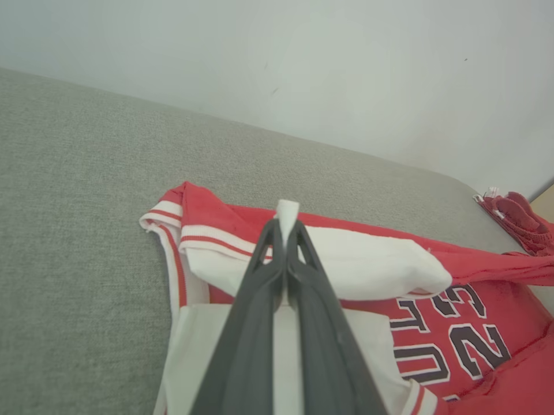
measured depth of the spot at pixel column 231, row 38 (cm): 45
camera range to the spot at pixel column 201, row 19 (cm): 42
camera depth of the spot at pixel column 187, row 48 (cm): 44
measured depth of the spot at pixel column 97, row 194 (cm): 18
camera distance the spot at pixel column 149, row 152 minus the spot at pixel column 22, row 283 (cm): 11
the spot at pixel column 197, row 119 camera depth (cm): 33
